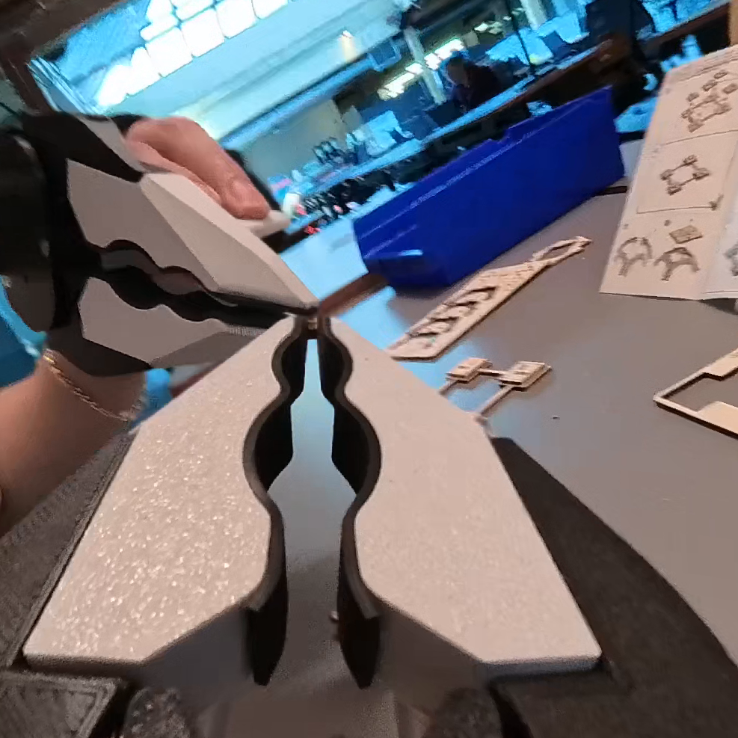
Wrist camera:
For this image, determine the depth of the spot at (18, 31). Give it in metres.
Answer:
4.469 meters
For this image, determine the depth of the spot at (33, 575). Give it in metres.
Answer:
0.068 meters
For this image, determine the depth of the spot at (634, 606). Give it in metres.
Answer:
0.072 meters
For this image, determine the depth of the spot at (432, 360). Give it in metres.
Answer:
0.520 meters
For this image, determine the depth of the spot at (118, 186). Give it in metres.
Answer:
0.177 meters
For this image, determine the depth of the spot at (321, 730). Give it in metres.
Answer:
0.227 meters
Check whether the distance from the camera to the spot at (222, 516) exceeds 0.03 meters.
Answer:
yes
